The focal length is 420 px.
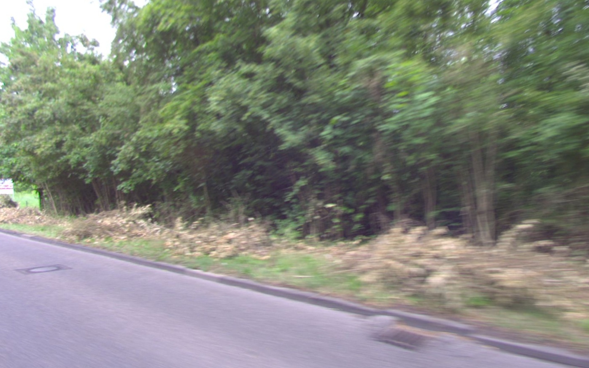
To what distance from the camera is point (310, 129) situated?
378 inches

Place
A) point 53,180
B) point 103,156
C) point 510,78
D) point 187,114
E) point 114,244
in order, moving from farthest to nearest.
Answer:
point 53,180
point 103,156
point 114,244
point 187,114
point 510,78

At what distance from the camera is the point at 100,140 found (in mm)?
15988

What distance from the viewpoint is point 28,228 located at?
614 inches

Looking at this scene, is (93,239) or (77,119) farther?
(77,119)

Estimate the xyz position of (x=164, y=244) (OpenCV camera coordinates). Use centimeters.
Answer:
(-296, 135, 981)

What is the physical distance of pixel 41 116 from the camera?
59.8 feet

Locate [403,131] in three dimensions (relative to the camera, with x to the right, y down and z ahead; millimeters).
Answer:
(2084, -969, 7907)

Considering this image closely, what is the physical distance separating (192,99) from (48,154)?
404 inches

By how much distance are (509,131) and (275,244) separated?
5114mm

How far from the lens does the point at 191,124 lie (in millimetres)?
10296

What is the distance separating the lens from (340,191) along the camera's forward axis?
10011mm

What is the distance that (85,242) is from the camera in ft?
36.9

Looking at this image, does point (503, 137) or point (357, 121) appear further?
point (357, 121)

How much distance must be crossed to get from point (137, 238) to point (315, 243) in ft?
16.2

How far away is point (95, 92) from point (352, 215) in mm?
11052

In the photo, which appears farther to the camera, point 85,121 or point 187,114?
point 85,121

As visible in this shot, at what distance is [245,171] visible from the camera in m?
10.6

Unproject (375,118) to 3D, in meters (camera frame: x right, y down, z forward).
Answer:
(1.61, -1.26, 8.28)

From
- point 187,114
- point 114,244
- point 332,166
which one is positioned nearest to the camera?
point 332,166

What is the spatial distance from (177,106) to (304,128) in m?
3.10

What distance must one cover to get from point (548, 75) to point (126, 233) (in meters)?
10.2

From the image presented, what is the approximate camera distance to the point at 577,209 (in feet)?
21.1
